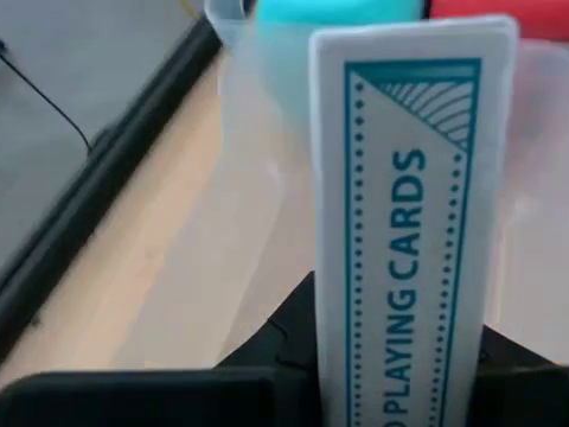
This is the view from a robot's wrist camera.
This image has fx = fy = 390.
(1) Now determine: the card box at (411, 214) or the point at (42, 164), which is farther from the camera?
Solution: the point at (42, 164)
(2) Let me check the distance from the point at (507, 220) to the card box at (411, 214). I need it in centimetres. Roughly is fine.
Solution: 15 cm
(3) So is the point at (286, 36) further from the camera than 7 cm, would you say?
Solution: yes
